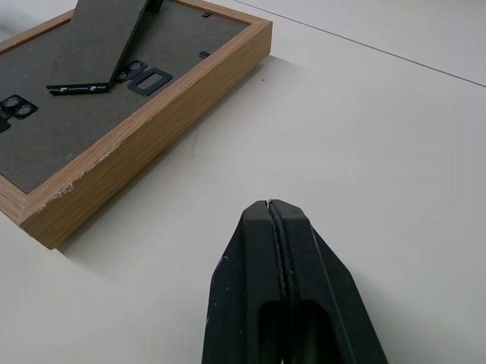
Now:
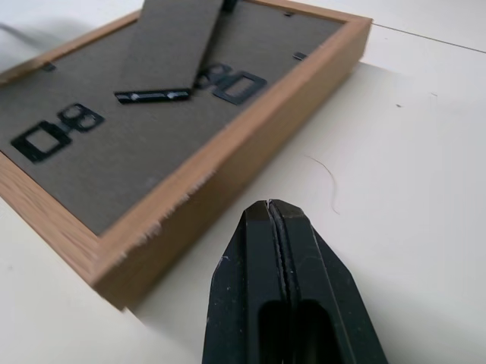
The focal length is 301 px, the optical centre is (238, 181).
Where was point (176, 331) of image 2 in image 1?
[96, 265]
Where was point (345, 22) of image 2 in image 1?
[250, 24]
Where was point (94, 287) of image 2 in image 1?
[23, 228]
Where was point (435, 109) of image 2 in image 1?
[322, 96]
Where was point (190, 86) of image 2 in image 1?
[109, 81]
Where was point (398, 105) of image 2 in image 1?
[293, 93]
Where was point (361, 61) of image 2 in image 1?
[271, 55]
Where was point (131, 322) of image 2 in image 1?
[63, 261]
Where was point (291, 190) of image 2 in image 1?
[194, 163]
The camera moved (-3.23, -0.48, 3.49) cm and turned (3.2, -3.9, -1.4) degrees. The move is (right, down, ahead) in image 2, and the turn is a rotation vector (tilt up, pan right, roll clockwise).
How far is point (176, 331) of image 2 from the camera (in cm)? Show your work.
Match in image 1: (96, 265)
Lens distortion: small
Corrected for the turn = (96, 265) rotated by (-3.2, 3.9, 1.4) degrees = (116, 277)
Parallax in x = 116 - 176 = -60 px
Pixels from centre = 116 - 238 = -122 px
Depth = (focal length × move right - pixels from centre × move ahead) / parallax = (301 × (-3.23) - (-122) × 3.49) / (-60) = (-972.23 - (-425.78)) / (-60) = -546.45 / (-60) = 9.1 cm
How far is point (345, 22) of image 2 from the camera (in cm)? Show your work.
Match in image 1: (250, 24)
Lens distortion: small
Corrected for the turn = (250, 24) rotated by (-3.2, 3.9, 1.4) degrees = (274, 45)
Parallax in x = 274 - 345 = -71 px
Pixels from centre = 274 - 238 = 36 px
Depth = (focal length × move right - pixels from centre × move ahead) / parallax = (301 × (-3.23) - 36 × 3.49) / (-71) = (-972.23 - 125.64) / (-71) = -1097.87 / (-71) = 15.5 cm
